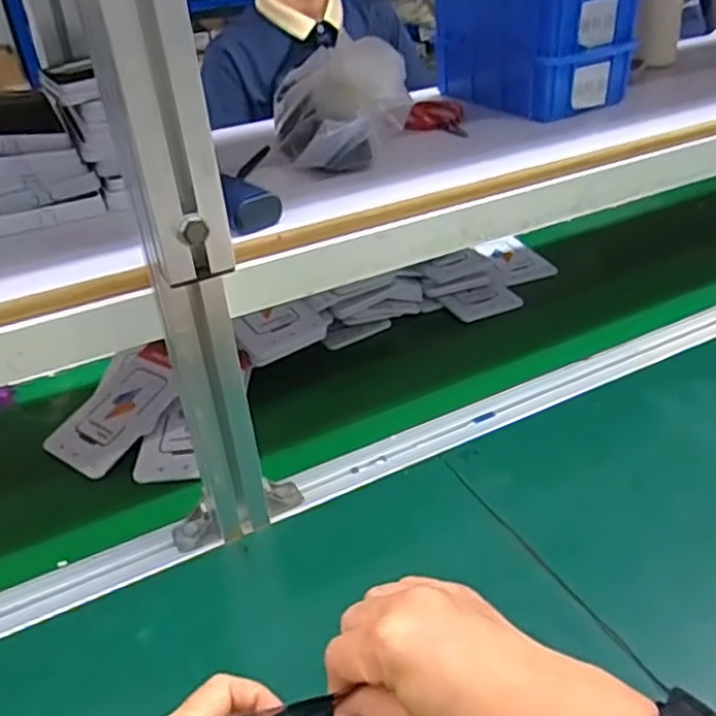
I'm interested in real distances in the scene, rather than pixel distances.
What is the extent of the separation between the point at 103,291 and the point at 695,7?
1663 millimetres

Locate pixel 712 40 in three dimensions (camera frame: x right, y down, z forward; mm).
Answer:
(567, -507, 1118)

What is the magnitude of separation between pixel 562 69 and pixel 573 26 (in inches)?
1.51

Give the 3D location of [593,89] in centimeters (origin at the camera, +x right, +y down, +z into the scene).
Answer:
(24.0, -27.3, 71.5)

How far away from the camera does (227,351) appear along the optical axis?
49.4 centimetres

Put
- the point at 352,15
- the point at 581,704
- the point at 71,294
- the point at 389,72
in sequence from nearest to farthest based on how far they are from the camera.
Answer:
the point at 581,704 → the point at 71,294 → the point at 389,72 → the point at 352,15

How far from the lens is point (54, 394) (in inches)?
32.69

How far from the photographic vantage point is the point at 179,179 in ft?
1.245

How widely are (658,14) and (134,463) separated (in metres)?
0.764

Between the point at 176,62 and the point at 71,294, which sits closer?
the point at 176,62

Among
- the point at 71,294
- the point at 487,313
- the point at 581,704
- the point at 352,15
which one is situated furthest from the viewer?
the point at 352,15

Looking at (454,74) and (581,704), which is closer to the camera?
(581,704)

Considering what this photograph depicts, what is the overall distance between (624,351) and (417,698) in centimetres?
53.6

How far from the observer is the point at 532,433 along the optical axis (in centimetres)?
65.4

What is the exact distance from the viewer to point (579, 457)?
63.1 centimetres

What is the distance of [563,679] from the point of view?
315mm

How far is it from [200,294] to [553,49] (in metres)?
0.431

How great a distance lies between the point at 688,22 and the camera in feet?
5.310

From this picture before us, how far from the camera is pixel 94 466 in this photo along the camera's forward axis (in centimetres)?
64.8

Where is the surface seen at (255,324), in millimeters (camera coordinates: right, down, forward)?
(-109, -36, 761)

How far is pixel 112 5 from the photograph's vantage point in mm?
330

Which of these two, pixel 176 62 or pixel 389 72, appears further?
pixel 389 72

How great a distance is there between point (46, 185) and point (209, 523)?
0.294m
